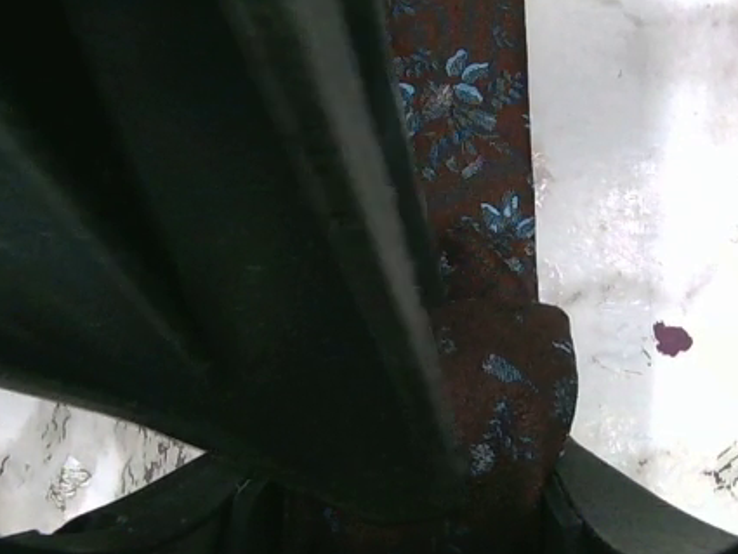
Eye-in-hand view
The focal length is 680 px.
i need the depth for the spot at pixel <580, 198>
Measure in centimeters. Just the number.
15.5
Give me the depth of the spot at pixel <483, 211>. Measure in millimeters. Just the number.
152
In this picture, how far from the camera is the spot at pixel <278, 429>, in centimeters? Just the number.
7.9
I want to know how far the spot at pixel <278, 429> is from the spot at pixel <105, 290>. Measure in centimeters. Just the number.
2.6
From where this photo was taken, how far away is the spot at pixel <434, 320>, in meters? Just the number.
0.109
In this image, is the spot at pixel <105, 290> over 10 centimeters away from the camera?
nope
